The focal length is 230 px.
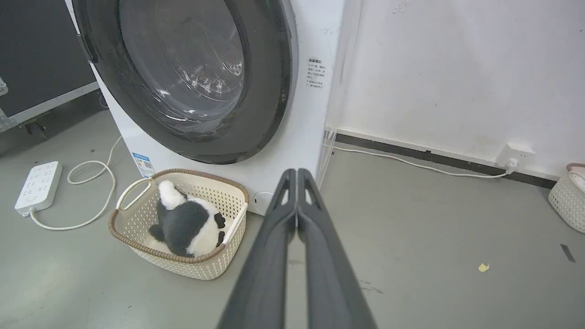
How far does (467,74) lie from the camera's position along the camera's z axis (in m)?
0.74

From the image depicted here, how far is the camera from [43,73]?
89.4cm

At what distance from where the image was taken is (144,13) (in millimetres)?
445

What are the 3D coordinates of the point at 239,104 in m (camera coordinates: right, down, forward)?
(-0.097, -0.111, 0.429)

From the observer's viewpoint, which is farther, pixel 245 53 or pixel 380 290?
pixel 380 290

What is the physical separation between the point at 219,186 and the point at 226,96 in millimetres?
259

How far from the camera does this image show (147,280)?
1.814 ft

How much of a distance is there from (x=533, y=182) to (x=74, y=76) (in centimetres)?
209.2

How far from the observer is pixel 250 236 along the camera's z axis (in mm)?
656

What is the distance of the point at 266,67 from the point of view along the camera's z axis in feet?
1.19

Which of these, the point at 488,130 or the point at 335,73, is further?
the point at 488,130

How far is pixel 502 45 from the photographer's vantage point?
66.7 centimetres

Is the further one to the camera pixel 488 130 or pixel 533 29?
pixel 488 130

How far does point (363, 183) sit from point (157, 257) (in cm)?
69.2

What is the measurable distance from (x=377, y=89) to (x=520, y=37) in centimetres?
44.4

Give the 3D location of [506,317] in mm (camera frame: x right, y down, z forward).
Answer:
(533, 381, 511)

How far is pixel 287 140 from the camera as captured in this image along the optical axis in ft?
1.57

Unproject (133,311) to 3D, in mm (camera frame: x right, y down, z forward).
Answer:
(-360, 343, 499)

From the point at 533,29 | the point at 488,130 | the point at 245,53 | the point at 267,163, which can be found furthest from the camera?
the point at 488,130

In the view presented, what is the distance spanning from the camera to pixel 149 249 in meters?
0.47

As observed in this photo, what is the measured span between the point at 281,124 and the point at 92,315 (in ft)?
2.00

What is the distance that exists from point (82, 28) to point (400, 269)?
3.092 feet

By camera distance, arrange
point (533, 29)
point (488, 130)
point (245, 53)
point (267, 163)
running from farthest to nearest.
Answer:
point (488, 130), point (533, 29), point (267, 163), point (245, 53)
